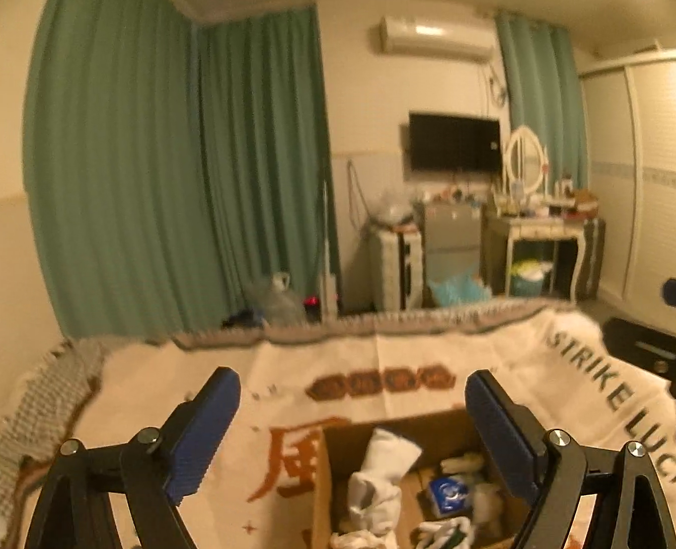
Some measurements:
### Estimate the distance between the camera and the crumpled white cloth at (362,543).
Somewhere near 8.3 inches.

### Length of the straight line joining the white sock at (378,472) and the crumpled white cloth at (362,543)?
Around 3.2 inches, point to point.

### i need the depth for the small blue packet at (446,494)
Approximately 11.1 inches.

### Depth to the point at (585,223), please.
The camera is 67.7 inches from the point at (585,223).

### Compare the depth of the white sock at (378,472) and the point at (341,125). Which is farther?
The point at (341,125).

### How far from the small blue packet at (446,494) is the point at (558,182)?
Straight line: 100.4 inches.

